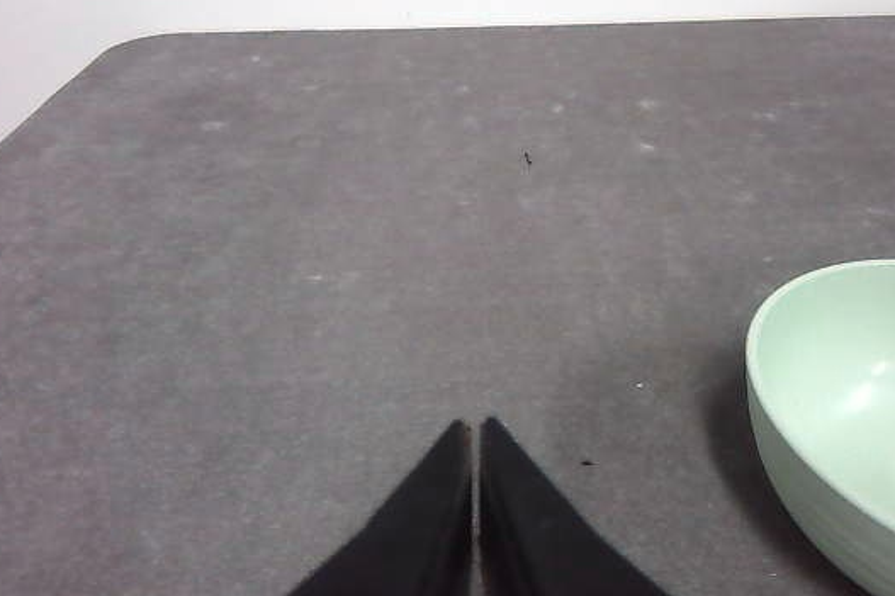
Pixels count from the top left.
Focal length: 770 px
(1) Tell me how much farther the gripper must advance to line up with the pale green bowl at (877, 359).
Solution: That'd be 15.0 cm.
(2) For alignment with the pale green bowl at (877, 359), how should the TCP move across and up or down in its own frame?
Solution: In the gripper frame, pointing the fingers straight at the pale green bowl at (877, 359) calls for a shift of 14.7 cm right and 6.4 cm down.
